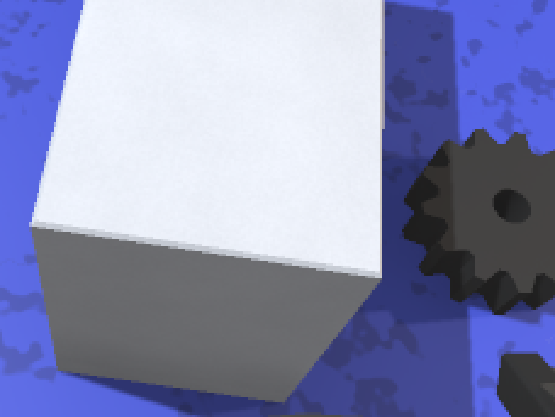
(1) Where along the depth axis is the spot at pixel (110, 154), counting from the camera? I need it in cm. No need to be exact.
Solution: ~14 cm
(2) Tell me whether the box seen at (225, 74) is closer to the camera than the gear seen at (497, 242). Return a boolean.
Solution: true
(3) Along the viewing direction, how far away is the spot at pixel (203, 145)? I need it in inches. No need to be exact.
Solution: ~6 in
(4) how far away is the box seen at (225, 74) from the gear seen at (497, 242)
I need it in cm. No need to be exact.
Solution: ~11 cm
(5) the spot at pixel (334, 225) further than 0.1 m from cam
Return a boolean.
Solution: true
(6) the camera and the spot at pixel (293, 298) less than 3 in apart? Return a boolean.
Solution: false
